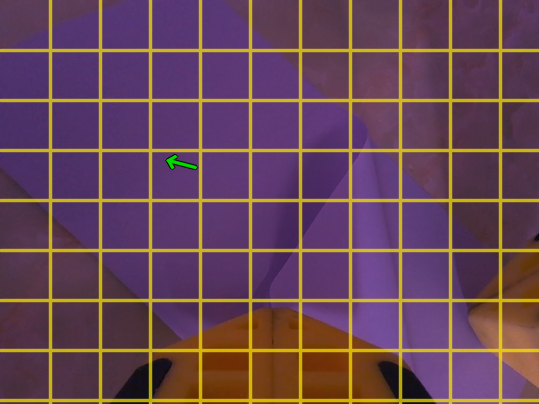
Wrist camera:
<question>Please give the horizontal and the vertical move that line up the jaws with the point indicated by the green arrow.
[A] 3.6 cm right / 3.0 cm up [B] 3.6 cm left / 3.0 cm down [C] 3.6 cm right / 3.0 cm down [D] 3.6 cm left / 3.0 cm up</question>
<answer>[D] 3.6 cm left / 3.0 cm up</answer>
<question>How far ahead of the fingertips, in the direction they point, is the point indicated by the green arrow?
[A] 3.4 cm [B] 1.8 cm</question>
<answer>[A] 3.4 cm</answer>
